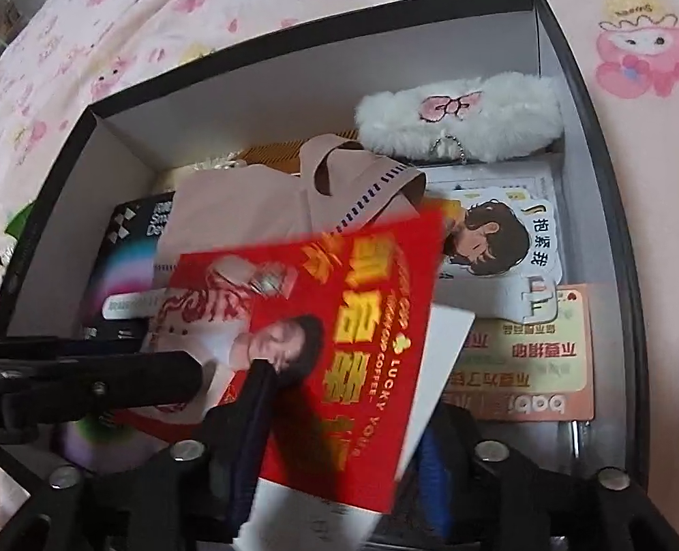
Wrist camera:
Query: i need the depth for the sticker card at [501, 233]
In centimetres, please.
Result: Roughly 17.0 centimetres from the viewpoint.
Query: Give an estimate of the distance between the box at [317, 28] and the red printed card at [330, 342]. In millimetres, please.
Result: Approximately 155 millimetres.
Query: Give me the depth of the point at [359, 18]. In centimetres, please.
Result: It's 17.5 centimetres away.
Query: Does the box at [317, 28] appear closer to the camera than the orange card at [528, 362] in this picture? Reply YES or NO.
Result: NO
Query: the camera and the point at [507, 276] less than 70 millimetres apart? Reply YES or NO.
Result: NO
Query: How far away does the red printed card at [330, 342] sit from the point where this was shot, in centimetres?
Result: Around 12.1 centimetres.
